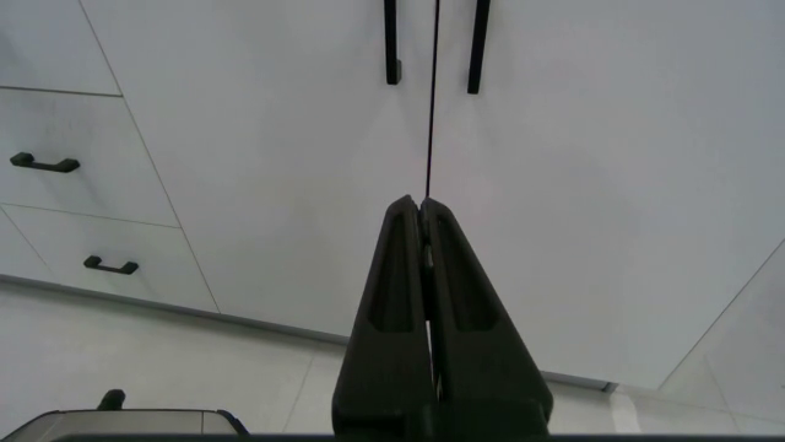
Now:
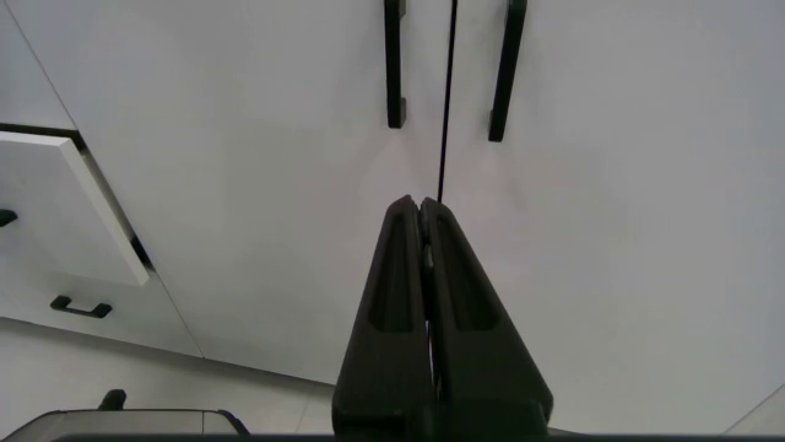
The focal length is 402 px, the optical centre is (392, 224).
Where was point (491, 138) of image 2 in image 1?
[469, 92]
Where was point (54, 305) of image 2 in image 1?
[87, 263]
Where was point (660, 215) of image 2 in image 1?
[605, 156]
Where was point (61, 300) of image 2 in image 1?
[93, 259]
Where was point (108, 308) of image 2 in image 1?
[135, 266]
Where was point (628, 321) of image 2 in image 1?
[588, 255]
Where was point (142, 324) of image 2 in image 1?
[165, 282]
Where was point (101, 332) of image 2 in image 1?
[124, 291]
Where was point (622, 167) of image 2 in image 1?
[572, 115]
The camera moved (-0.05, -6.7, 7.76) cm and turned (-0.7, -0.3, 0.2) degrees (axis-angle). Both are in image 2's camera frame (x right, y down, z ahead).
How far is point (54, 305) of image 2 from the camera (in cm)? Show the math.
Match in image 1: (87, 263)
Lens distortion: small
Without the rotation = (87, 263) rotated by (0.7, 0.3, -0.2) degrees = (91, 259)
Disparity in y = 259 - 305 = -46 px
Pixels from centre = 259 - 224 = 35 px
Depth = (focal length · move down - pixels from centre · move ahead) / disparity = (402 · (-6.7) - 35 · 7.76) / (-46) = (-2693.4 - 271.6) / (-46) = -2965 / (-46) = 64.5 cm
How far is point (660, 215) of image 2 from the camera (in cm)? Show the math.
Match in image 1: (605, 156)
Lens distortion: small
Without the rotation = (605, 156) rotated by (0.7, 0.3, -0.2) degrees = (608, 150)
Disparity in y = 150 - 215 = -65 px
Pixels from centre = 150 - 224 = -74 px
Depth = (focal length · move down - pixels from centre · move ahead) / disparity = (402 · (-6.7) - (-74) · 7.76) / (-65) = (-2693.4 - (-574.24)) / (-65) = -2119.16 / (-65) = 32.6 cm
